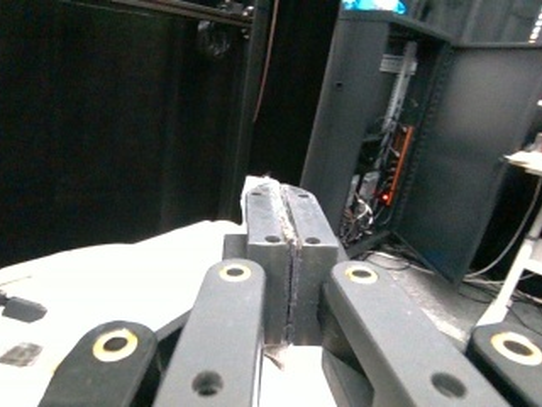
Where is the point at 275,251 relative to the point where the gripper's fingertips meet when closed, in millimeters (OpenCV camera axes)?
(0, 5, -27)

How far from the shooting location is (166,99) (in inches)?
55.75

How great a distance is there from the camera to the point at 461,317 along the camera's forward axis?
1642mm

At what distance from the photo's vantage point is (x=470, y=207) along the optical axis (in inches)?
62.26

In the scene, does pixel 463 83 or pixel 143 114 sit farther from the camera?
pixel 463 83

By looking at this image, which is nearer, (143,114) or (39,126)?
(39,126)

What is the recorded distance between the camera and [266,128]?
155.1cm

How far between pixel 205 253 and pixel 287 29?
1.122 m

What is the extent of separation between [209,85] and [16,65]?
68.7 cm

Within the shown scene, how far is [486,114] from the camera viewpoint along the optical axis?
154.2 cm

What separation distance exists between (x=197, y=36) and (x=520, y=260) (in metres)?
1.598

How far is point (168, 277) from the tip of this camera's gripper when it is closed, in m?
0.441

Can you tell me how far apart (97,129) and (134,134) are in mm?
144

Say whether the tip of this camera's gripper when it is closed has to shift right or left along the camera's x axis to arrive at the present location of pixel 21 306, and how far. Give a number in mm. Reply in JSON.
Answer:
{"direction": "left", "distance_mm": 258}

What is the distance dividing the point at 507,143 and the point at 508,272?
0.684 meters

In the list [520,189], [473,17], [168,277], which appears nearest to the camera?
[168,277]

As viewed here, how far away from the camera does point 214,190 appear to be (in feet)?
5.498

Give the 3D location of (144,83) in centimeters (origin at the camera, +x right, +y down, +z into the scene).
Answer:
(-46.9, -44.3, 133.2)

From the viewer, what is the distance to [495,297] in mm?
1818

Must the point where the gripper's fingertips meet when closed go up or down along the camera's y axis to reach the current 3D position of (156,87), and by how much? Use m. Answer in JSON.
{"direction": "up", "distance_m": 0.448}

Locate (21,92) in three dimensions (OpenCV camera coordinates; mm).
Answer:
(-762, -339, 1065)

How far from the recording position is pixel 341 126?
5.130 ft

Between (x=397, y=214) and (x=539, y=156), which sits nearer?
(x=539, y=156)

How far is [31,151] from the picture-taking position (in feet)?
3.745

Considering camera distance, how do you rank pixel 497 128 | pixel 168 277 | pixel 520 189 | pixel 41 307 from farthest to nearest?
pixel 520 189 > pixel 497 128 > pixel 168 277 > pixel 41 307

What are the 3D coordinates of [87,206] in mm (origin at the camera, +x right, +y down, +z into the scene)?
(-692, 10, 1338)

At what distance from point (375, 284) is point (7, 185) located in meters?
1.362
